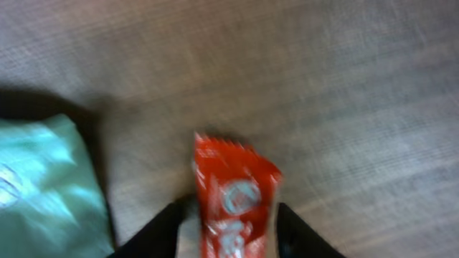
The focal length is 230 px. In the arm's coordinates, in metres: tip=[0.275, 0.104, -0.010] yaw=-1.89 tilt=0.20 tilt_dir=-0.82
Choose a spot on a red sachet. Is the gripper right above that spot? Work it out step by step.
Red sachet: pixel (238, 178)
Going straight down, the gripper lands at: (226, 213)
Gap right in the picture ≈ 0.003 m
Gap up in the picture ≈ 0.020 m
Picture right, in the arm's axes = (cos(yaw), sin(yaw)) = (cos(-1.89), sin(-1.89)) = (-0.314, -0.949)
Picture up, in the arm's axes = (-sin(yaw), cos(yaw)) = (0.949, -0.314)
Move = gap right × picture right + gap up × picture up = 0.003 × (-0.314, -0.949) + 0.020 × (0.949, -0.314) = (0.018, -0.009) m
Target = tip + move = (0.275, 0.104) + (0.018, -0.009) = (0.293, 0.095) m
Distance to move = √(0.018² + (-0.009)²) = 0.02012 m
Lined up (within 0.02 m)? 0.02012 ≥ 0.02, so no
